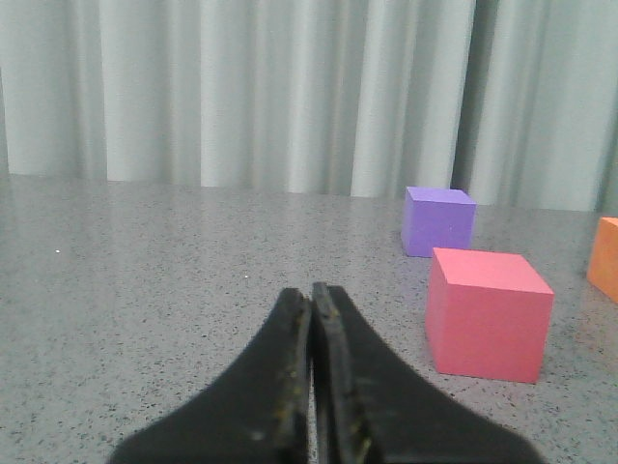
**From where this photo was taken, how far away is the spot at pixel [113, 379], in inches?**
approx. 10.8 inches

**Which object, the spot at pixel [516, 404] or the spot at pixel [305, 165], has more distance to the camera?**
the spot at pixel [305, 165]

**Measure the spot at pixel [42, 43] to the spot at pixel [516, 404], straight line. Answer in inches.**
approx. 29.2 inches

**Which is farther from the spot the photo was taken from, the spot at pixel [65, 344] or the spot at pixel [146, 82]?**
the spot at pixel [146, 82]

